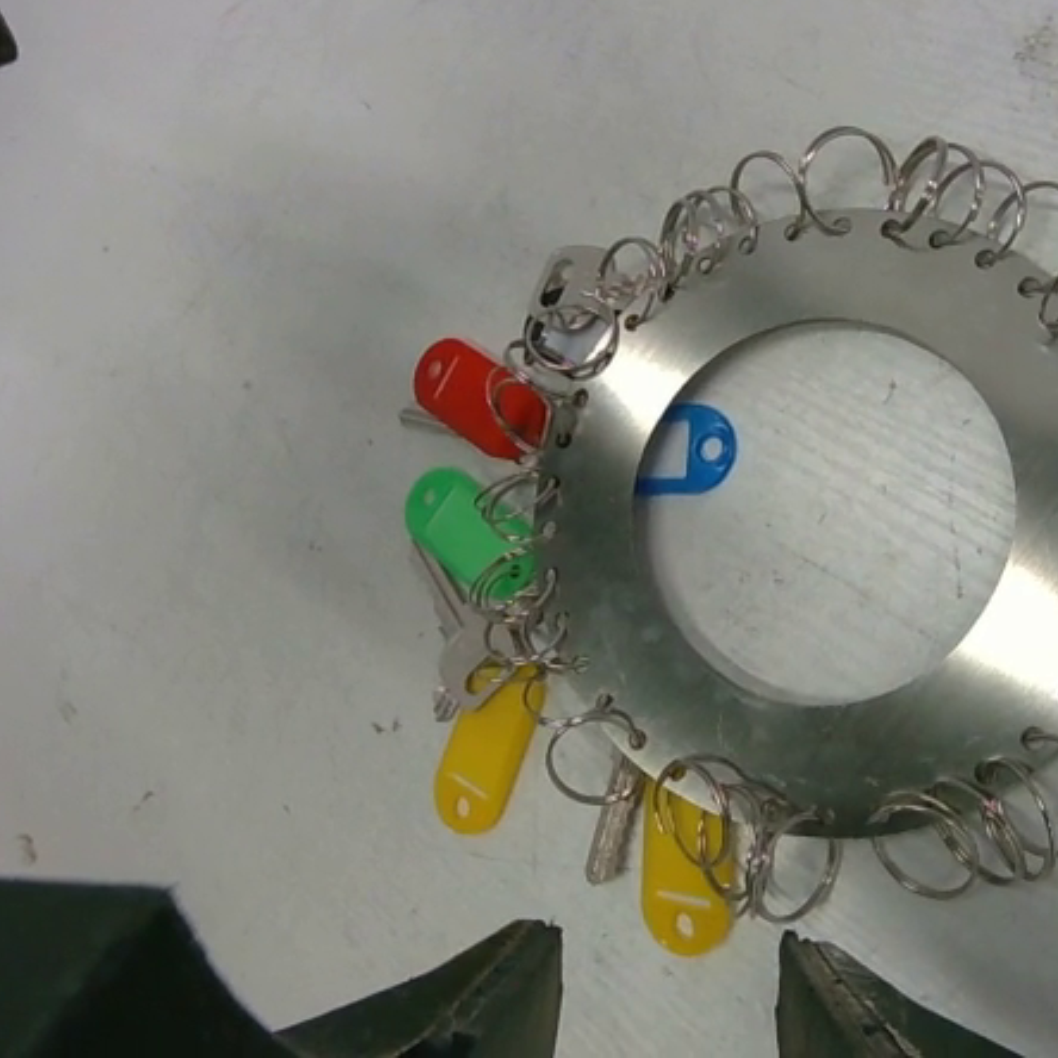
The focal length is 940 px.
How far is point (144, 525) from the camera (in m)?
0.32
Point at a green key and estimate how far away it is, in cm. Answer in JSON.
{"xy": [446, 523], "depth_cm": 25.0}
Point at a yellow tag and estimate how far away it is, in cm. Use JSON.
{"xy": [489, 737], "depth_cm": 23.6}
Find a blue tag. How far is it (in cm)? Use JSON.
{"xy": [711, 437], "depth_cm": 22.0}
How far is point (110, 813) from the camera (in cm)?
30.5
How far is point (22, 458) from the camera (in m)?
0.36
